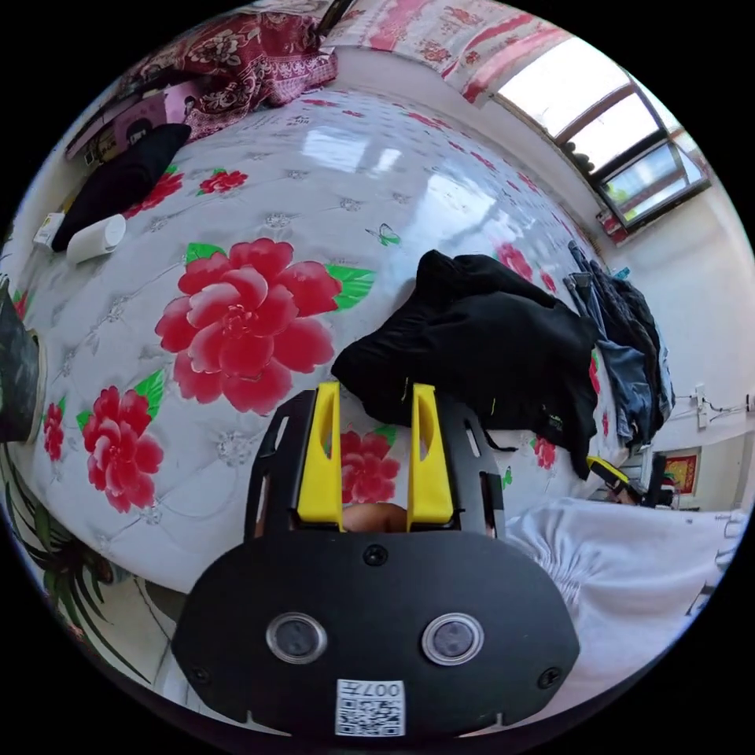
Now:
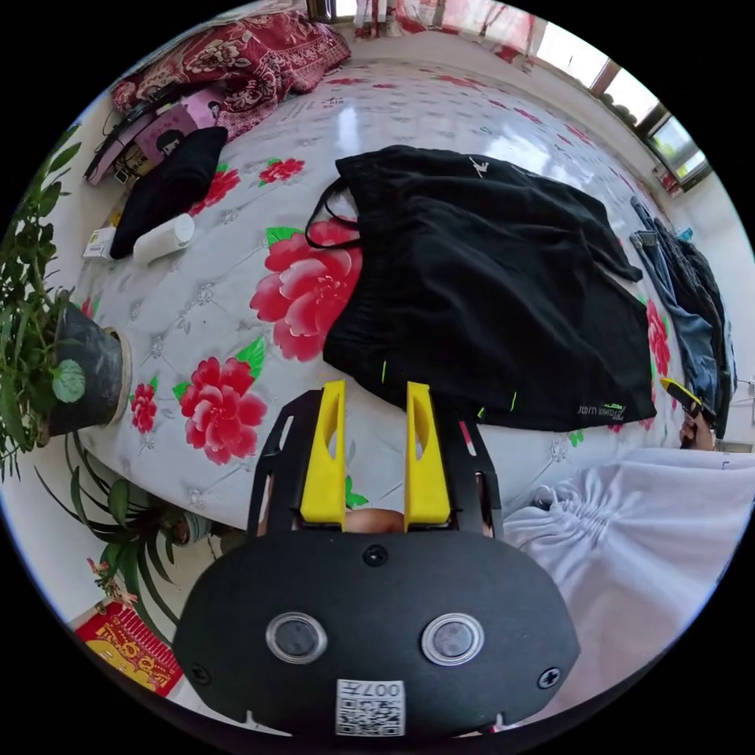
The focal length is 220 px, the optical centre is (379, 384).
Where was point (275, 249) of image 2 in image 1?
[192, 268]
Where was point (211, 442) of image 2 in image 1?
[111, 485]
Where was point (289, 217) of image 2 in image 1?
[214, 233]
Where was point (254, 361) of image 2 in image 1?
[152, 397]
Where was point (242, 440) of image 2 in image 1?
[140, 488]
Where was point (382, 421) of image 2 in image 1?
hidden
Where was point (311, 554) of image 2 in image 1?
on the gripper
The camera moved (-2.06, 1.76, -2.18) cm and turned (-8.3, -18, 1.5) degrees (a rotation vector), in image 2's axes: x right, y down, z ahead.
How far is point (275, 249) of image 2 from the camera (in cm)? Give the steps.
Same point in image 1: (192, 268)
Lens distortion: too large to triangulate
Depth by eye ≈ 22.7 cm
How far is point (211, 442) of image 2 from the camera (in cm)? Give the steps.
Same point in image 1: (111, 485)
Lens distortion: too large to triangulate
Depth by eye ≈ 20.6 cm
